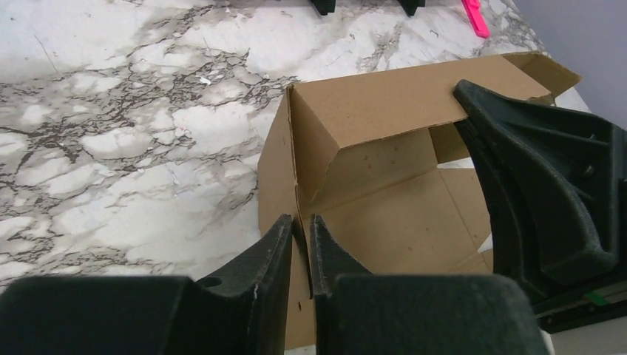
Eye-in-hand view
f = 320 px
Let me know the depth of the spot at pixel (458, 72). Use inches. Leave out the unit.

8.3

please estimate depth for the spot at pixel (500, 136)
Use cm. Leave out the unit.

16.1

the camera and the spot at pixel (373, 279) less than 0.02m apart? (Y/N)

N

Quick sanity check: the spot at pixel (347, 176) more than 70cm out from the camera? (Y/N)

N

